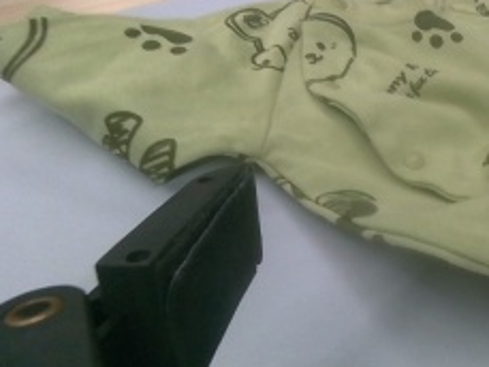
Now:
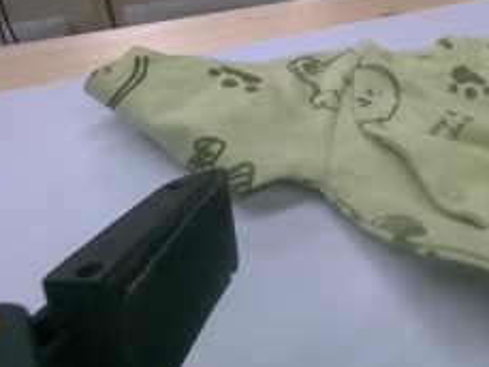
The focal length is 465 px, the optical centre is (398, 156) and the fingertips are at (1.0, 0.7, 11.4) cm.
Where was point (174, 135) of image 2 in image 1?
[81, 111]
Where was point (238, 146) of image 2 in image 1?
[158, 120]
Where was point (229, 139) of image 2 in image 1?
[147, 113]
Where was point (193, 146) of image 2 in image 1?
[104, 123]
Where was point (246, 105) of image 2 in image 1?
[171, 70]
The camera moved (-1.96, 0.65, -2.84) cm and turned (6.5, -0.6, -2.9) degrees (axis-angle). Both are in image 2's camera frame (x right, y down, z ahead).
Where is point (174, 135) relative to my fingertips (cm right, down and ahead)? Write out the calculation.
Match in image 1: (81, 111)
Lens distortion: small
Corrected for the turn = (81, 111) rotated by (-6.5, 0.6, 2.9) degrees = (91, 148)
Shift in x = 91 - 174 = -83 px
Pixels from centre = 91 - 398 = -307 px
Depth = (focal length * move right - pixels from centre * move ahead) / shift = (465 * (-1.96) - (-307) * (-2.84)) / (-83) = (-911.4 - 871.88) / (-83) = -1783.28 / (-83) = 21.5 cm
Right of the camera = (x - centre x) * depth / focal length = (174 - 398) * 21.5 / 465 = -10.4 cm
Down from the camera = (y - centre y) * depth / focal length = (135 - 156) * 21.5 / 465 = -1.0 cm
Offset = (right, down, depth) - fingertips = (-10.4, -1.0, 21.5) - (1.0, 0.7, 11.4) = (-11.4, -1.7, 10.1) cm
Between the fingers? no
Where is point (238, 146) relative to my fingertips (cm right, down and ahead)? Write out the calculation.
Match in image 1: (158, 120)
Lens distortion: small
Corrected for the turn = (158, 120) rotated by (-6.5, 0.6, 2.9) degrees = (166, 161)
Shift in x = 166 - 238 = -72 px
Pixels from centre = 166 - 398 = -232 px
Depth = (focal length * move right - pixels from centre * move ahead) / shift = (465 * (-1.96) - (-232) * (-2.84)) / (-72) = (-911.4 - 658.88) / (-72) = -1570.28 / (-72) = 21.8 cm
Right of the camera = (x - centre x) * depth / focal length = (238 - 398) * 21.8 / 465 = -7.5 cm
Down from the camera = (y - centre y) * depth / focal length = (146 - 156) * 21.8 / 465 = -0.5 cm
Offset = (right, down, depth) - fingertips = (-7.5, -0.5, 21.8) - (1.0, 0.7, 11.4) = (-8.5, -1.2, 10.4) cm
Between the fingers? no
